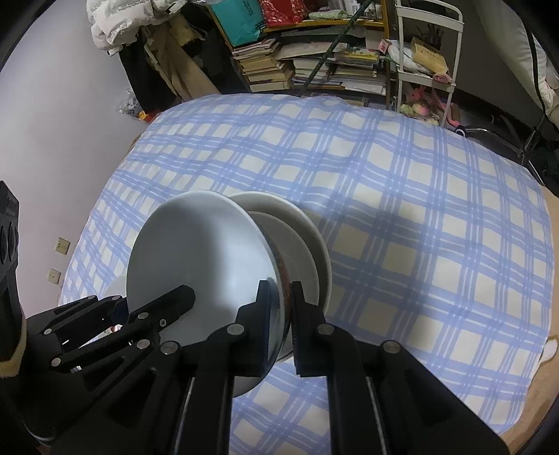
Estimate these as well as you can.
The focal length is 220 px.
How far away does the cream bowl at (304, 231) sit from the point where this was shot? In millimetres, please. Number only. 147
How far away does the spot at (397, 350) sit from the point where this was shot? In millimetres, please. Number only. 61
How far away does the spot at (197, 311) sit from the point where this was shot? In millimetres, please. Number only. 142
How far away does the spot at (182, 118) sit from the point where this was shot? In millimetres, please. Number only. 386
